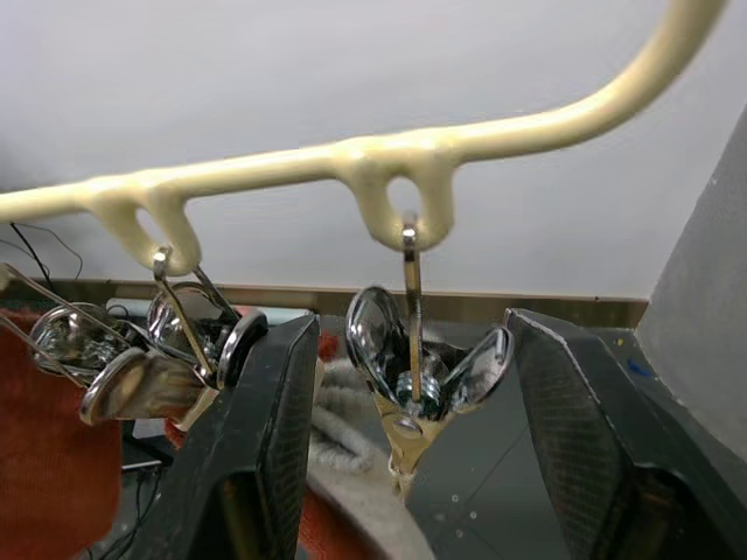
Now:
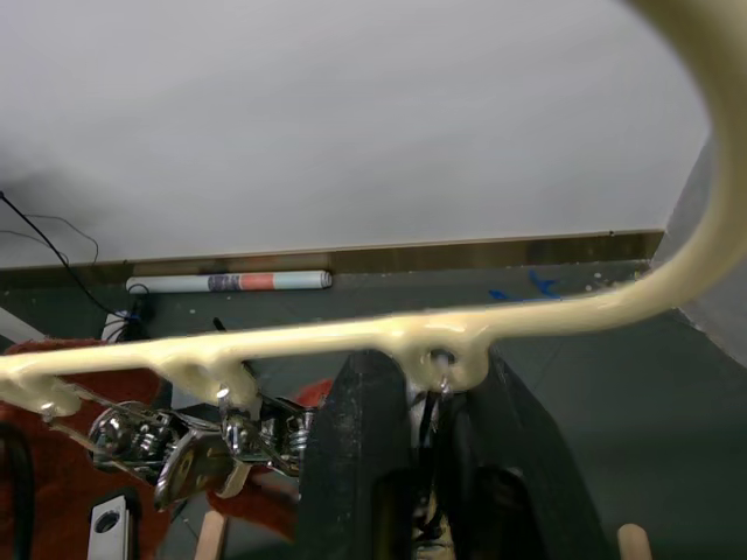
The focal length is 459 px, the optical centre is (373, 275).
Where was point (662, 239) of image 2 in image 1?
[646, 309]
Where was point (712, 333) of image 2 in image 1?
[693, 408]
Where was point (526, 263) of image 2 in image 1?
hidden
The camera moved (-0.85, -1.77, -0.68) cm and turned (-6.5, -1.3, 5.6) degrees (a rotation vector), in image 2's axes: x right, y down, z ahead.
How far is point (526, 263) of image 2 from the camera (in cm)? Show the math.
Same point in image 1: hidden, so can't triangulate
Depth by eye ≈ 107.8 cm
